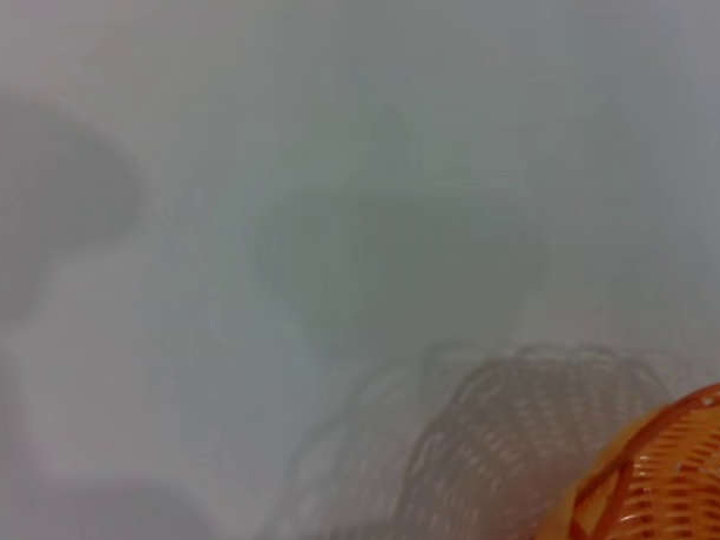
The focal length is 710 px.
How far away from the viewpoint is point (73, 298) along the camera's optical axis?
0.590 feet

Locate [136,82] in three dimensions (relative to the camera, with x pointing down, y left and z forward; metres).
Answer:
(-0.054, 0.064, 0.205)

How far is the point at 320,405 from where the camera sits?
0.693 ft

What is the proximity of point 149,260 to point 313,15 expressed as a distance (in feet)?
0.35

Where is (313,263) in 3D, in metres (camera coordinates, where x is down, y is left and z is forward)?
(-0.002, 0.015, 0.223)

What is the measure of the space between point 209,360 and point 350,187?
0.08 metres

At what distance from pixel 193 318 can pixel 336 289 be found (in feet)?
0.16

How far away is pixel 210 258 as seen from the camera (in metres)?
0.20

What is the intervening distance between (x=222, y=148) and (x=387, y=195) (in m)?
0.06

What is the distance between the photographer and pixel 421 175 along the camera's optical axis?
257 millimetres

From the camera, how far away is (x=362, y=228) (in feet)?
0.78

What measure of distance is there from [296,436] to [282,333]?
3.0cm

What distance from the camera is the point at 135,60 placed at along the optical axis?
0.21 metres

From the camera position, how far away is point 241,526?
18.7cm

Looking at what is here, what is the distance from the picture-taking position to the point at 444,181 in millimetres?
262

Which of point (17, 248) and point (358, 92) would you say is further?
point (358, 92)

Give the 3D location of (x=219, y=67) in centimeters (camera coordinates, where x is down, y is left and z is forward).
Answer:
(-6.2, 4.3, 22.1)

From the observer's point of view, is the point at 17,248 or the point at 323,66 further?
the point at 323,66

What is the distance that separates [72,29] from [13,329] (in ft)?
0.28

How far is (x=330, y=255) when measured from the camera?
227 mm
